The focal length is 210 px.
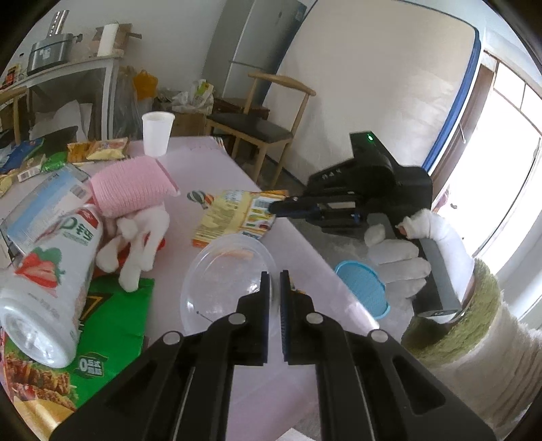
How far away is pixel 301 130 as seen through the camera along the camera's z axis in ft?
4.713

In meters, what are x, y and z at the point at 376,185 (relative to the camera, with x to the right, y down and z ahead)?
(0.092, -0.038, 0.162)

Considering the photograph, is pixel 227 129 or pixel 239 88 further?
pixel 239 88

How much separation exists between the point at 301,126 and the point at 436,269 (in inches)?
60.46

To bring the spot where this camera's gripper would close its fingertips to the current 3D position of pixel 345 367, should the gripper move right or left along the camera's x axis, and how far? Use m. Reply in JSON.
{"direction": "right", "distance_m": 0.024}

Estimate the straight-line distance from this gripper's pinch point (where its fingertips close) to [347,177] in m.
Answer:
0.112

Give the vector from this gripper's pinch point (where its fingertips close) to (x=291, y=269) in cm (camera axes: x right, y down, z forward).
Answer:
(2.8, 1.8, 13.3)

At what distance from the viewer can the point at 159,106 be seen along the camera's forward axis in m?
1.393

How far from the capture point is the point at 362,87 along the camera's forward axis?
3.353 ft

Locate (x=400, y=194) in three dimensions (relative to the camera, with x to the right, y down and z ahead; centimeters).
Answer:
(11.0, -2.9, 15.0)

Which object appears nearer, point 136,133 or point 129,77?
point 129,77

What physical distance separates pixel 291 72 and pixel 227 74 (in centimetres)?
54.5

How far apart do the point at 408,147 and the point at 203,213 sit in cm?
117.8

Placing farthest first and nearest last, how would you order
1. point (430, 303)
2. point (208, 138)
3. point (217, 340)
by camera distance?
point (208, 138), point (430, 303), point (217, 340)

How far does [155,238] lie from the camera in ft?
0.580

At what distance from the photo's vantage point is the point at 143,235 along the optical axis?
0.173m

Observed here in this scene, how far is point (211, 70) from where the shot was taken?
1548 mm

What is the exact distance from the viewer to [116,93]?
35.20 inches

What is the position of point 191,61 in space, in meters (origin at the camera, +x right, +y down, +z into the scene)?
(-0.808, -1.709, 1.522)

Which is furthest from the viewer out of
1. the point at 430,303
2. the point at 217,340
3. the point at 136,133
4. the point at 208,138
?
the point at 136,133

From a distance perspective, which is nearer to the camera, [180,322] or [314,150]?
[180,322]

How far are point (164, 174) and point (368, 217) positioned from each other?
0.230 metres

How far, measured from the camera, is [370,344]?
0.202ft

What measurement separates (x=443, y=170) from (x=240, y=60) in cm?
224.4

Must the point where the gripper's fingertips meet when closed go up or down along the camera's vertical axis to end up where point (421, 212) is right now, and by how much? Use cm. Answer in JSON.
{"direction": "up", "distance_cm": 4.8}

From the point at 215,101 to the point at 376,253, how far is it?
1.545 m

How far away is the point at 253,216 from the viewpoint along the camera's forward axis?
246 millimetres
